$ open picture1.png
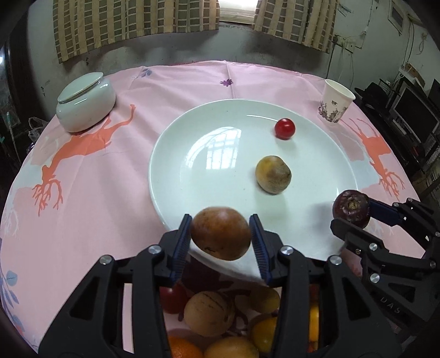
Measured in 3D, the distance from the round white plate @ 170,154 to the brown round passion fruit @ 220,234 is 13.0 cm.
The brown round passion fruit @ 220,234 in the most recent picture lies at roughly 8.9 cm from the camera.
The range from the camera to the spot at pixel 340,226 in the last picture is 10.8 cm.
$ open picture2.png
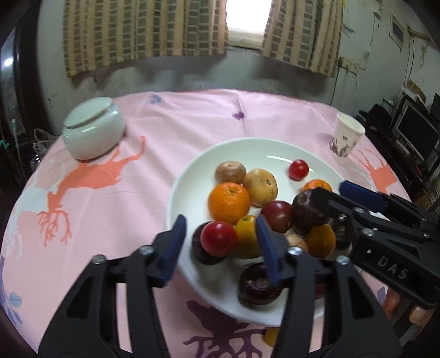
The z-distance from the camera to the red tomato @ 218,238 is 12.0 cm.
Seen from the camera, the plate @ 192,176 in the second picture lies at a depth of 20.8 cm.
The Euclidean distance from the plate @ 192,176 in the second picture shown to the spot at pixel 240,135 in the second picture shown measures 14.8 cm.
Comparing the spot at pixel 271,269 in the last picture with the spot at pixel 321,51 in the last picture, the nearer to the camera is the spot at pixel 271,269 in the last picture.
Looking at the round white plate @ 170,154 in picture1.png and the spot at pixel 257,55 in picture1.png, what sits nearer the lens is the round white plate @ 170,154 in picture1.png.
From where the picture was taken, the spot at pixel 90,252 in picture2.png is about 14.1 cm away.
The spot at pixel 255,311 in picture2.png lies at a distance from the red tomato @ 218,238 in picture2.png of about 7.7 cm.
